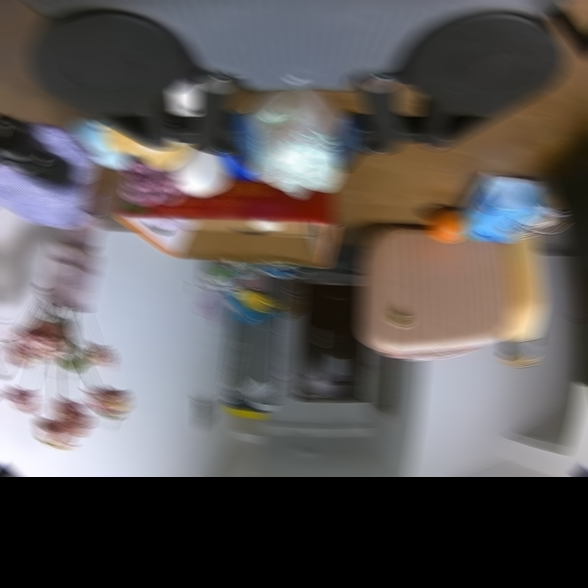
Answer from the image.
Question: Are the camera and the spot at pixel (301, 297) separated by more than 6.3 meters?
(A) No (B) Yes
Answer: (A) No

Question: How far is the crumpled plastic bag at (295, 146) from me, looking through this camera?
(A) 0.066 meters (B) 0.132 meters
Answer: (B) 0.132 meters

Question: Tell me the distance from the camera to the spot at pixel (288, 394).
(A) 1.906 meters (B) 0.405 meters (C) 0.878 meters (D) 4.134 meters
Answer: (D) 4.134 meters

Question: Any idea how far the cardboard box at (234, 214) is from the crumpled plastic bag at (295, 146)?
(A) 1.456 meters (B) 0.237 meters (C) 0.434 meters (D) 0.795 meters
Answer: (B) 0.237 meters

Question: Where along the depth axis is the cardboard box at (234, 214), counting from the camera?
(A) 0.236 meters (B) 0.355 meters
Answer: (B) 0.355 meters

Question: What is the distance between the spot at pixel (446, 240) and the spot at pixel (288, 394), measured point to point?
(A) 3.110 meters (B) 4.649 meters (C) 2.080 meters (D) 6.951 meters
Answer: (B) 4.649 meters

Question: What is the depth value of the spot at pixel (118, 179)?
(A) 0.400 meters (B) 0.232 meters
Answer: (A) 0.400 meters

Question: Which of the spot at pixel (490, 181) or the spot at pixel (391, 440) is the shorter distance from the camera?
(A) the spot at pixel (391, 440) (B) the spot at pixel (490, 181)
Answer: (B) the spot at pixel (490, 181)

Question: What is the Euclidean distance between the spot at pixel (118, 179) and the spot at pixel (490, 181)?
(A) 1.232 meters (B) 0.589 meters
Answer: (B) 0.589 meters

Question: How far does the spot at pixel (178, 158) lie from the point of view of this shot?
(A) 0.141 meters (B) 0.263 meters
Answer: (B) 0.263 meters

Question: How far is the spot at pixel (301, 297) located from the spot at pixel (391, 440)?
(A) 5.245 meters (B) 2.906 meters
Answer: (B) 2.906 meters

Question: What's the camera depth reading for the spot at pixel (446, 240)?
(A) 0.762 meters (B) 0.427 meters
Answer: (B) 0.427 meters

